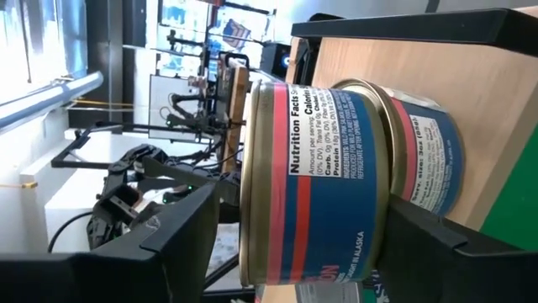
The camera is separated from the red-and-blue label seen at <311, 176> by 8.5cm.
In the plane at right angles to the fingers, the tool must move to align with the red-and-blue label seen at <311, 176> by 0.3cm to the right and 1.8cm up.
